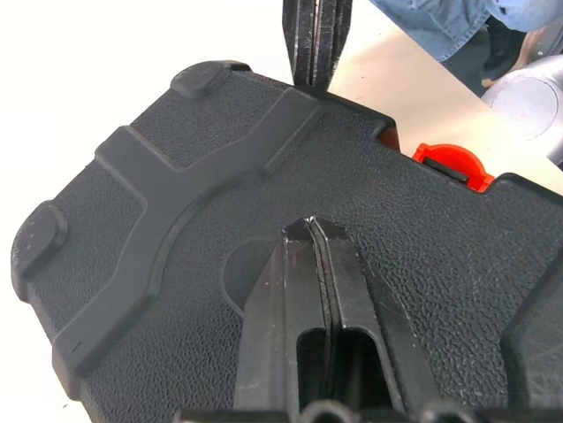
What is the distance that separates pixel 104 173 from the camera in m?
0.15

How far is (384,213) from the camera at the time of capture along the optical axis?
101 millimetres

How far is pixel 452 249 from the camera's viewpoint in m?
0.09

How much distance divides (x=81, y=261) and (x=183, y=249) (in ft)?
0.15

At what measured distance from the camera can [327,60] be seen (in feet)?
0.47

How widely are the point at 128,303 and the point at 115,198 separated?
49 millimetres

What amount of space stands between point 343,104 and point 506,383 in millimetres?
93

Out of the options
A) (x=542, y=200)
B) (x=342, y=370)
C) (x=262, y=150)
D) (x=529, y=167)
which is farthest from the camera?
(x=529, y=167)

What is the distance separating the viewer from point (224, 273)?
102 mm

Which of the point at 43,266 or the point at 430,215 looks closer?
the point at 430,215

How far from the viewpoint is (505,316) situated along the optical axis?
8.1cm

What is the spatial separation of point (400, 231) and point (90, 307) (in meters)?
0.10

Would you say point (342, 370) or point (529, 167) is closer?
point (342, 370)

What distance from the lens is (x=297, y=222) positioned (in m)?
0.09

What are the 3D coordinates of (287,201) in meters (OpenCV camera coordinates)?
(0.002, -0.003, 0.112)

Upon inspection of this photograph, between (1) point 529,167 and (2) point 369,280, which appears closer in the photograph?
(2) point 369,280

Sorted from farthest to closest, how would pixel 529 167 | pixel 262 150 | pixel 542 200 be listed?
1. pixel 529 167
2. pixel 262 150
3. pixel 542 200

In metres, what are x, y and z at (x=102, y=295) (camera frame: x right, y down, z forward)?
(-0.057, 0.027, 0.111)

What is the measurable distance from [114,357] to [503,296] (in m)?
0.11

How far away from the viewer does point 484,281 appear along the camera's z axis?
0.09 m

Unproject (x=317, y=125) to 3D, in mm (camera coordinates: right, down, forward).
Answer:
(13, -30, 122)

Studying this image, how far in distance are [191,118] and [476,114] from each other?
14.1 centimetres

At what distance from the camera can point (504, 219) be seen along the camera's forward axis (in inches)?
3.61
